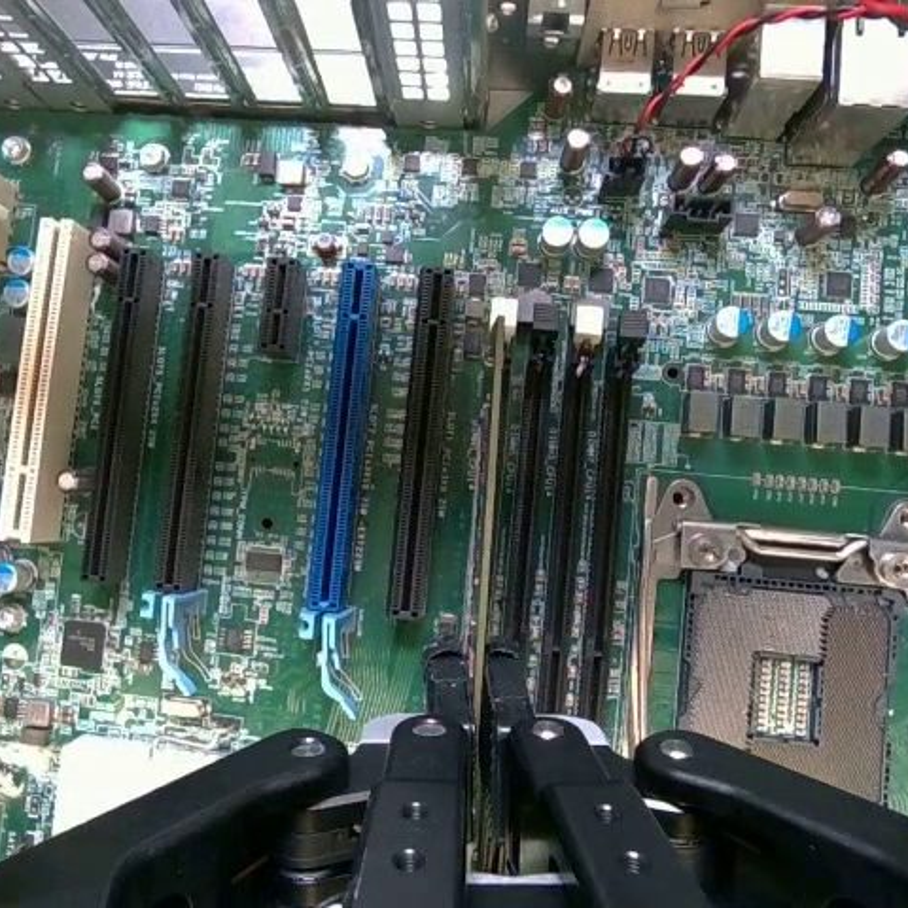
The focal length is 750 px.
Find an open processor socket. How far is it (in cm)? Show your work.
Location: (791, 664)
Edges: (686, 677), (888, 695)
Apparent size = sqrt((888 - 686)**2 + (695 - 677)**2) = 203 px
Actual size ~ 4.9 cm
Depth = focal length * actual size / apparent size = 750 * 4.9 / 203 = 18.1 cm
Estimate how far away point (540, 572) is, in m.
0.190
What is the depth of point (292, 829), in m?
0.093
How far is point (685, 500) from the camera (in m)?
0.190
